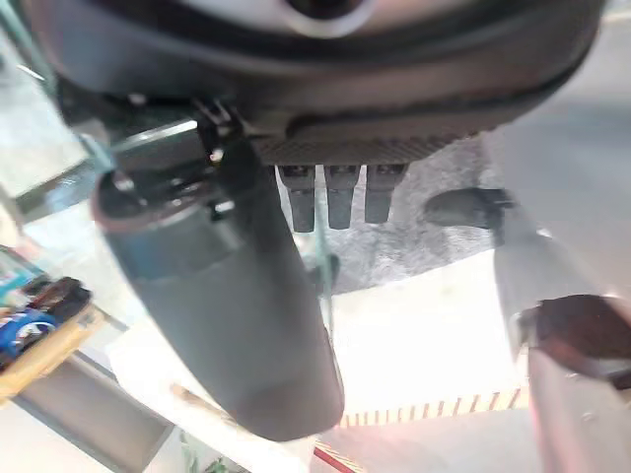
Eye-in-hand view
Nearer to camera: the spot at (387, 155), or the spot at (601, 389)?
The nearer one is the spot at (387, 155).
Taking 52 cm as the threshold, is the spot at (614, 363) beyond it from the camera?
nope
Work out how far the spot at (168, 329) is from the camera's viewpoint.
The camera is 6.3 cm from the spot at (168, 329).
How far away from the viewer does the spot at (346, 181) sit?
Approximately 13.1 cm.
